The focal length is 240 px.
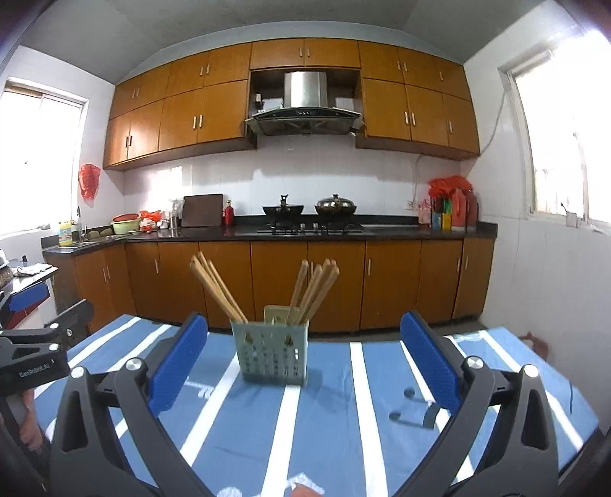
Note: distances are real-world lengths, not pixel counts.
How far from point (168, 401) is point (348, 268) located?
151.9cm

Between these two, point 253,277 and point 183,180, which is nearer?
point 253,277

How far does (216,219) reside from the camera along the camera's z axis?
1.997 m

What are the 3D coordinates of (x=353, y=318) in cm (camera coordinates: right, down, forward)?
(34.8, 49.6, 162.0)

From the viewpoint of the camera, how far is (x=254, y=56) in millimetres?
1437

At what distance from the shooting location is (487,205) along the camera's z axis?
5.117ft

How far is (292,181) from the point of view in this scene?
1999 millimetres

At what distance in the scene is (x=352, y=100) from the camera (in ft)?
6.039

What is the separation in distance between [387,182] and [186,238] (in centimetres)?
173.0

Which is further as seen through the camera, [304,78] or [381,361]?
[304,78]

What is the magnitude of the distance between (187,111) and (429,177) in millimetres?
2260

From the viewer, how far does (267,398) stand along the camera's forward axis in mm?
360

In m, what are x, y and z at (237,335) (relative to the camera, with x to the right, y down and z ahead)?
(-0.116, 0.149, 0.376)

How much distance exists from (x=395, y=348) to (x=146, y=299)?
6.300ft

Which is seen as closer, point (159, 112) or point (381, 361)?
point (381, 361)

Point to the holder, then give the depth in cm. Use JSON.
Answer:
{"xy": [271, 354], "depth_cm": 38.3}

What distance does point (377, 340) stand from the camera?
157.1 cm

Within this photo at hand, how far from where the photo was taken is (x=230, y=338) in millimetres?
554
